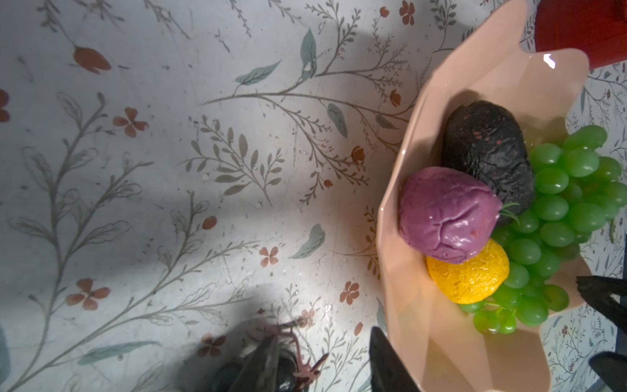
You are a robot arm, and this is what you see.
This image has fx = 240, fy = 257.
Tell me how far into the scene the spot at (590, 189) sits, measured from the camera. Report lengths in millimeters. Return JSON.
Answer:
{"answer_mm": 169}
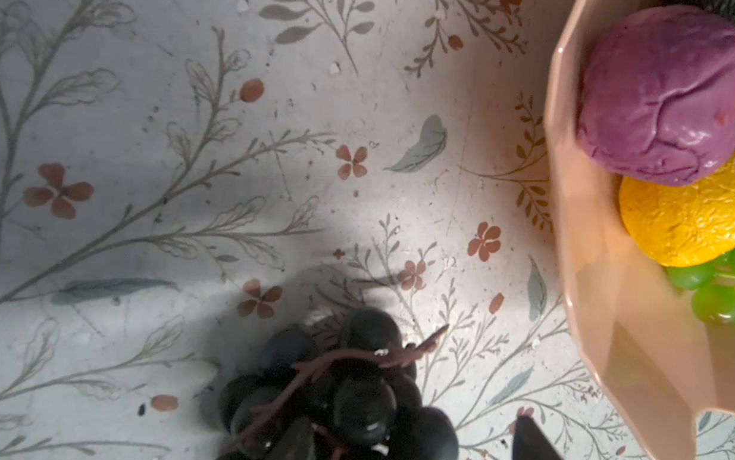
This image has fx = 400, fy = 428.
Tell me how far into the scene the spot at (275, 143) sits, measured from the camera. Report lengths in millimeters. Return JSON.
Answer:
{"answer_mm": 134}
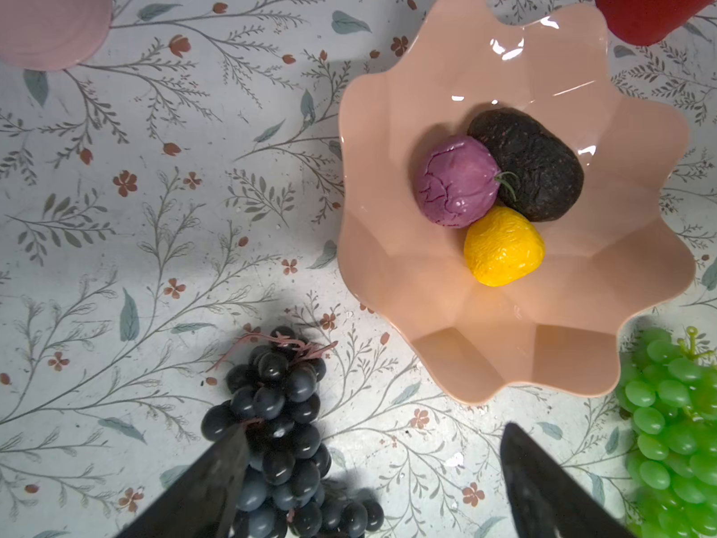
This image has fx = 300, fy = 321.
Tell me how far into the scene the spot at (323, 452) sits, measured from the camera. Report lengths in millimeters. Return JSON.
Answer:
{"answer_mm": 196}
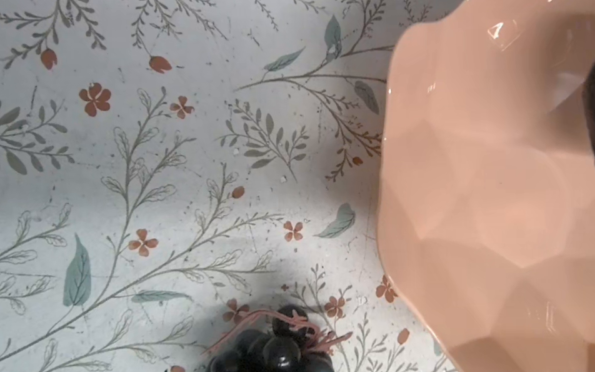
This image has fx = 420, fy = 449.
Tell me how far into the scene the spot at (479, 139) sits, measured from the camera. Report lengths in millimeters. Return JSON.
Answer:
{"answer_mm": 266}
